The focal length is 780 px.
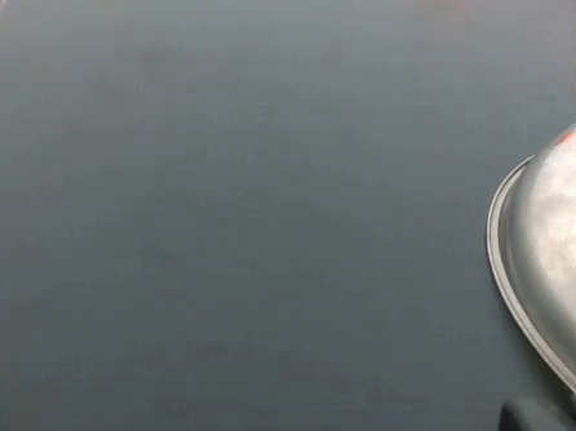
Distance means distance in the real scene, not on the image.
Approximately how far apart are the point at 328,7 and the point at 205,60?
0.340 ft

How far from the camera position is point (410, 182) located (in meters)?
0.342

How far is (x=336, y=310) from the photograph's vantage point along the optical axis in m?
0.274

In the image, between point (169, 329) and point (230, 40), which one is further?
point (230, 40)

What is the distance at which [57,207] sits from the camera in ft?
0.981

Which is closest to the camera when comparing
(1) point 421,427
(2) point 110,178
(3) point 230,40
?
(1) point 421,427

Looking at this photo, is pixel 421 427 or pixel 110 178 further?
pixel 110 178

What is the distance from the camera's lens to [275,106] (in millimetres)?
378

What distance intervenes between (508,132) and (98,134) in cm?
19.3

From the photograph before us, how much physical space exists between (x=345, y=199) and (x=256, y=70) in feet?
0.363

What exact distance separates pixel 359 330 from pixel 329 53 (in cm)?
20.4

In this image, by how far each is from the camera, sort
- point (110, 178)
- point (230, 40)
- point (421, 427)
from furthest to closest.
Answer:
1. point (230, 40)
2. point (110, 178)
3. point (421, 427)

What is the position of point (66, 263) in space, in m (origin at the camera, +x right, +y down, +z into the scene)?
(-0.079, 0.017, 0.275)

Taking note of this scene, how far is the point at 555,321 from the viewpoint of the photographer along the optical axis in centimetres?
27.6

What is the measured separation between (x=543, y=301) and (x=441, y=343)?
0.142ft

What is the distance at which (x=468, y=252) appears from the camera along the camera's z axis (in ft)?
1.012

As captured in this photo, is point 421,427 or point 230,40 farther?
point 230,40

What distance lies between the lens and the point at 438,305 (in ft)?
0.928

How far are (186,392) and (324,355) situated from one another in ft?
0.159

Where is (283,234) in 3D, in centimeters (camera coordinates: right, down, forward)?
(-0.2, 0.7, 30.4)

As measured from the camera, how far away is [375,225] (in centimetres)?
31.6

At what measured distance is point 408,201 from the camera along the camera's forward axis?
1.087ft

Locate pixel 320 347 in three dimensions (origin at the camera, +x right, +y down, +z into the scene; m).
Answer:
(0.011, 0.044, 0.259)
